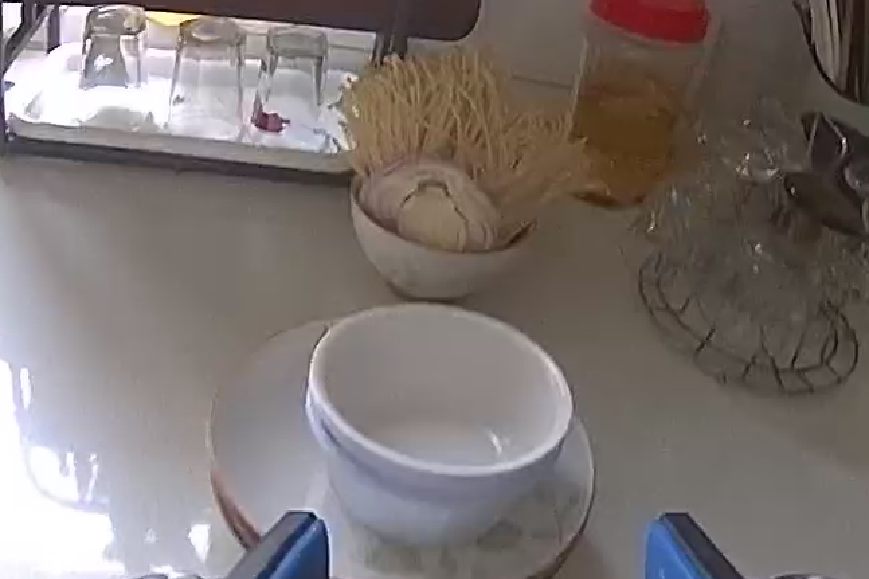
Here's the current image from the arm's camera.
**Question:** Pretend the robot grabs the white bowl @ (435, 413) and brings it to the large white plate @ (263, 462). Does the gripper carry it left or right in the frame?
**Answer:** Left.

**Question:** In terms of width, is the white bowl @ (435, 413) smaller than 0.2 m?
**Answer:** Yes.

